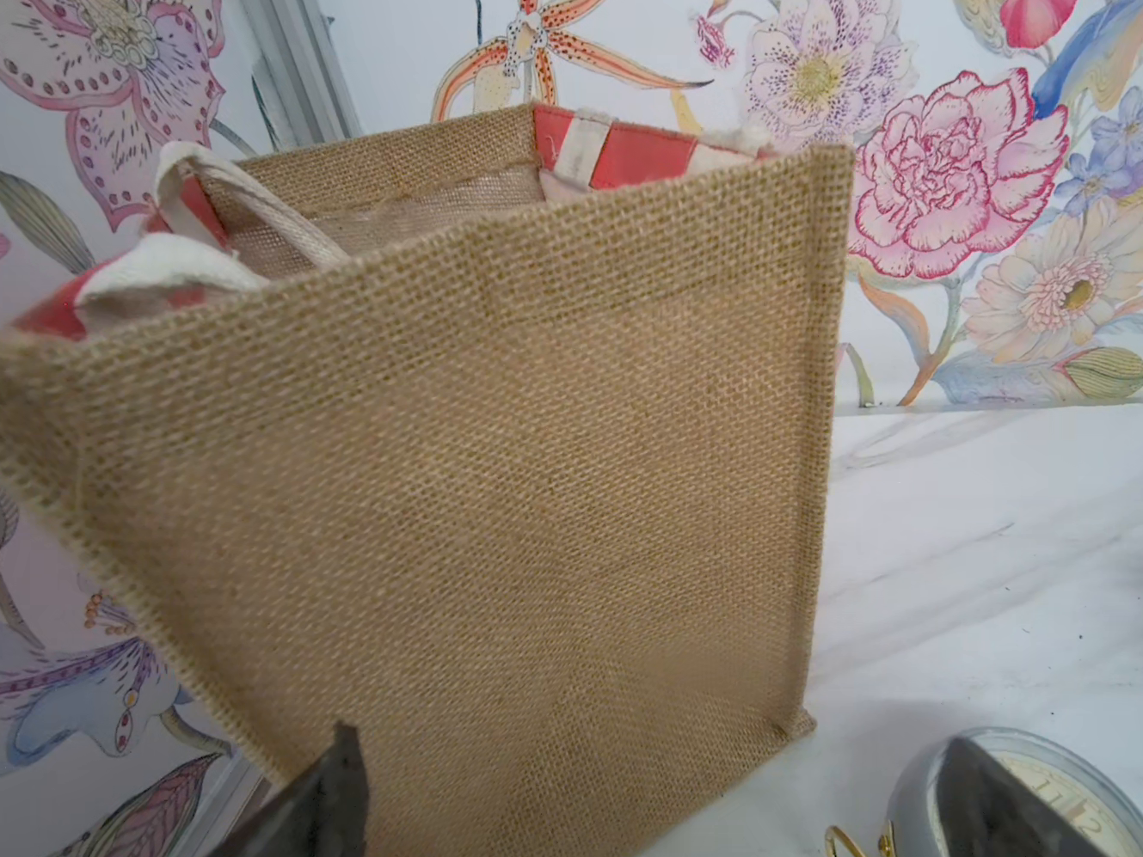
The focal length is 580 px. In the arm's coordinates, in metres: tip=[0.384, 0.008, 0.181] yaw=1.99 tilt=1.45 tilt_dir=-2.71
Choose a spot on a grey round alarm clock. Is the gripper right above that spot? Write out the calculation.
Grey round alarm clock: pixel (918, 829)
Where the gripper would land: below the image
Error right in the image ≈ 0.075 m
Error up in the image ≈ 0.044 m
Image right, in the arm's axes = (cos(yaw), sin(yaw)) = (cos(1.99), sin(1.99)) = (-0.407, 0.913)
Image up, in the arm's axes = (-sin(yaw), cos(yaw)) = (-0.913, -0.407)
Move = error right × image right + error up × image up = 0.075 × (-0.407, 0.913) + 0.044 × (-0.913, -0.407) = (-0.071, 0.051) m
New position = tip + move = (0.384, 0.008) + (-0.071, 0.051) = (0.313, 0.059) m
Length of the move = √((-0.071)² + 0.051²) = 0.087 m
Lined up (within 0.02 m)? 0.087 ≥ 0.02, so no
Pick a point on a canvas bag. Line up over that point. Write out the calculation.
Canvas bag: pixel (463, 480)
Where the gripper would land: below the image
Error right in the image ≈ -0.050 m
Error up in the image ≈ 0.072 m
Image right, in the arm's axes = (cos(yaw), sin(yaw)) = (cos(1.99), sin(1.99)) = (-0.407, 0.913)
Image up, in the arm's axes = (-sin(yaw), cos(yaw)) = (-0.913, -0.407)
Move = error right × image right + error up × image up = -0.050 × (-0.407, 0.913) + 0.072 × (-0.913, -0.407) = (-0.045, -0.075) m
New position = tip + move = (0.384, 0.008) + (-0.045, -0.075) = (0.339, -0.067) m
Length of the move = √((-0.045)² + (-0.075)²) = 0.087 m
Lined up before moving (within 0.02 m)? 0.087 ≥ 0.02, so no
